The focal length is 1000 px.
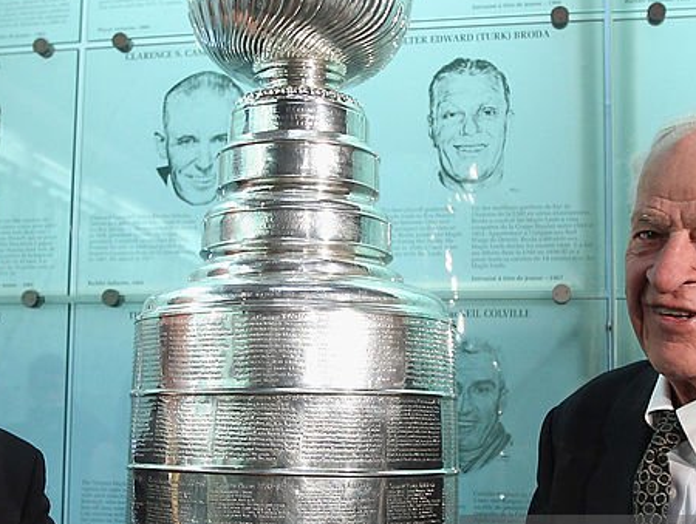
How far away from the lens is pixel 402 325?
4.70 feet

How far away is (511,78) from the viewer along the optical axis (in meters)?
2.29

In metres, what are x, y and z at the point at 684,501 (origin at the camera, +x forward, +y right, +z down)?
(1.43, 0.49, 0.35)

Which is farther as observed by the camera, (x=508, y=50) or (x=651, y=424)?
(x=508, y=50)

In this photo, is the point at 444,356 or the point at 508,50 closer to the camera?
the point at 444,356

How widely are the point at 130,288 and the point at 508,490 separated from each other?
988mm

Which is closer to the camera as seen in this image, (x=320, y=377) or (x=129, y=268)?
(x=320, y=377)

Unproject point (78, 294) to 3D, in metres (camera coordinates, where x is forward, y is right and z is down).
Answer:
(2.37, -0.65, 0.08)

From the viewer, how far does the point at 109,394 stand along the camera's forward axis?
2.33 metres

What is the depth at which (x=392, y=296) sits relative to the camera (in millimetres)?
1438

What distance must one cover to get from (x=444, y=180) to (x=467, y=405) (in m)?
0.51

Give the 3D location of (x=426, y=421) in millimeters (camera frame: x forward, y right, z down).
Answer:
(1456, 115, 235)

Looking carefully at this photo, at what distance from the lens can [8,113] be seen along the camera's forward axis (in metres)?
2.48

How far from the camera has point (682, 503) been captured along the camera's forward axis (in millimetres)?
1431

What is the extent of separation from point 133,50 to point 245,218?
3.59 feet

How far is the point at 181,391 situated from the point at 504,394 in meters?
0.95

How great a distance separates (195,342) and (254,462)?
0.20 meters

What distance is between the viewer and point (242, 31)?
1.58 metres

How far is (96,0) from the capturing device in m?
2.49

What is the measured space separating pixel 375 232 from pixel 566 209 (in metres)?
0.80

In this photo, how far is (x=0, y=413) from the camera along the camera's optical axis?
2.36 meters
